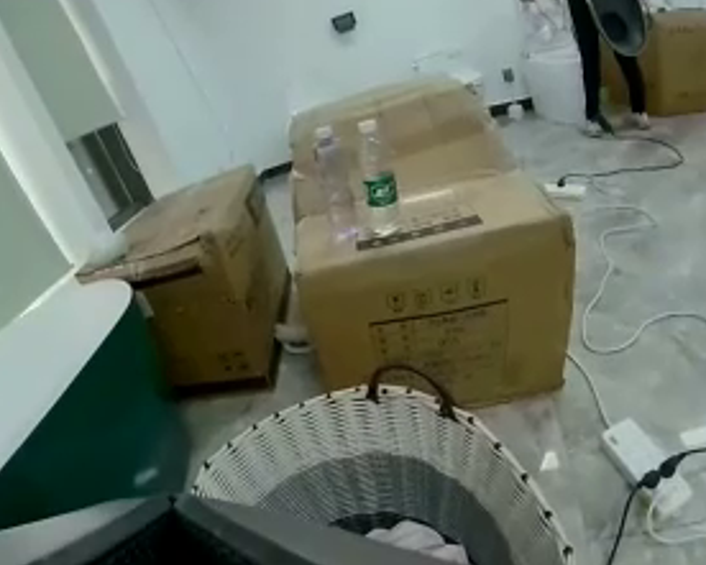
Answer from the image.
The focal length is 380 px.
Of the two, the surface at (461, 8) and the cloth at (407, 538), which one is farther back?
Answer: The surface at (461, 8), it's more distant.
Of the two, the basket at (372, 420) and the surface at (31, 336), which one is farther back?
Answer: The surface at (31, 336), it's more distant.
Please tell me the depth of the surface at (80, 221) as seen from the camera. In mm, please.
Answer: 1247 mm or so.
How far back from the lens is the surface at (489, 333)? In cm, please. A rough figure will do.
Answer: The camera is 84 cm from the surface at (489, 333).
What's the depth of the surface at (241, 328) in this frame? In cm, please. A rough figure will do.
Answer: About 100 cm.
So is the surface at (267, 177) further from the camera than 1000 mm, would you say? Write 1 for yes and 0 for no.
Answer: 1
